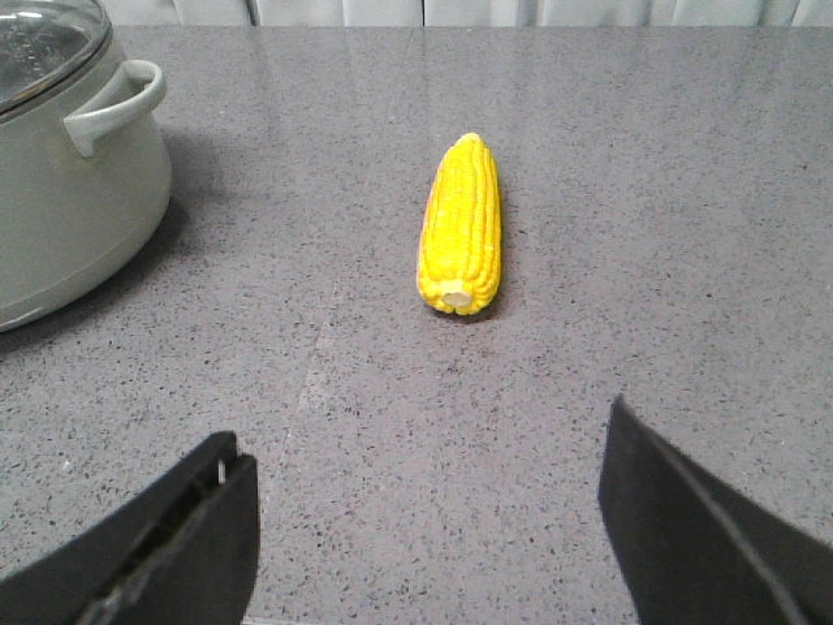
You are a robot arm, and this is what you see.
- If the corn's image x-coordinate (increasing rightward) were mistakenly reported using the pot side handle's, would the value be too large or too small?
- Too small.
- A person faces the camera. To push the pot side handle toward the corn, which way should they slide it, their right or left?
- Left.
